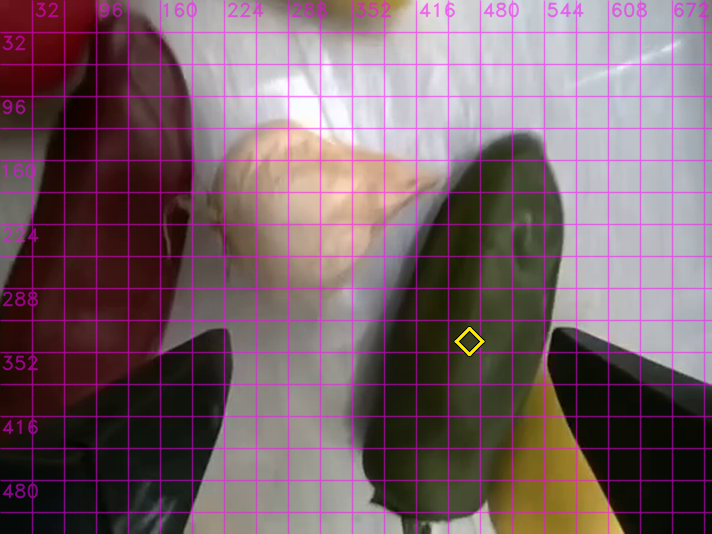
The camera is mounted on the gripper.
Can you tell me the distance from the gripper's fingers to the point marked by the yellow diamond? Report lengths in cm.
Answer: 4.7 centimeters
